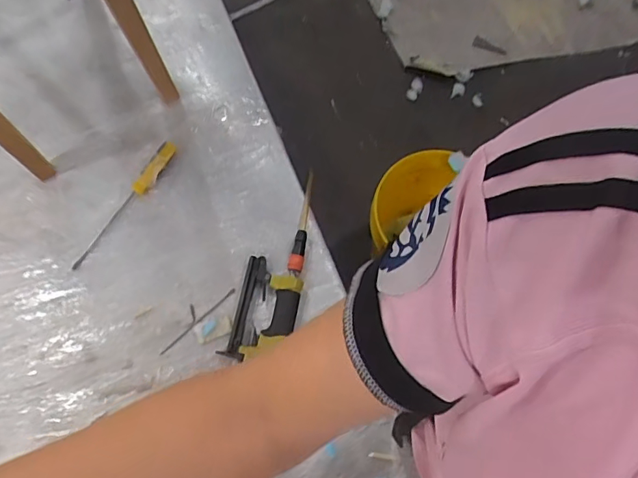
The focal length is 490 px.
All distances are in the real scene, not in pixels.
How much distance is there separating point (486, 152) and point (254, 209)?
74.6 cm

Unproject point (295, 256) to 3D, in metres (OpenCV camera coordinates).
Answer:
(-0.041, 0.030, 0.861)

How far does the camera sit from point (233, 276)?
881 mm

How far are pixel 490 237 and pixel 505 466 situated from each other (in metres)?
0.127

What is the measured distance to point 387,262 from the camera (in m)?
0.258

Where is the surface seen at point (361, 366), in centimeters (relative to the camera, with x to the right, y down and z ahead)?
(2.2, 6.6, 25.8)

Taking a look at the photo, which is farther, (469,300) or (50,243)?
(50,243)

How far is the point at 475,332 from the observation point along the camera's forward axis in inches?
8.67

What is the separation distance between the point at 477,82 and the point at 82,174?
1.388m

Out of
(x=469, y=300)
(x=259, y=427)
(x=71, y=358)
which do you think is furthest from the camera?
(x=71, y=358)

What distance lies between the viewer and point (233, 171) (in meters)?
0.954

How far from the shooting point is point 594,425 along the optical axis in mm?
183

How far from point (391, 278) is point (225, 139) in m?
0.778

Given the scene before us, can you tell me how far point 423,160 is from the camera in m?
1.278

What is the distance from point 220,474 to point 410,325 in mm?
167

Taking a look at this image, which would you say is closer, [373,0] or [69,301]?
[69,301]

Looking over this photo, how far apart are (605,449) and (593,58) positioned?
1.988 m

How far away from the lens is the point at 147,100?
3.244 ft

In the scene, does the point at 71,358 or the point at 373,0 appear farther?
the point at 373,0

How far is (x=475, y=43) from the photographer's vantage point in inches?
78.39

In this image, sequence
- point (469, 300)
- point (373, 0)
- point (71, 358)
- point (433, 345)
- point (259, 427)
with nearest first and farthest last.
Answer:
point (469, 300) < point (433, 345) < point (259, 427) < point (71, 358) < point (373, 0)

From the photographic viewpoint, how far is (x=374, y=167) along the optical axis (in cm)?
173.3

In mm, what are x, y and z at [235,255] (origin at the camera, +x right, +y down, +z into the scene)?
(-155, 31, 917)
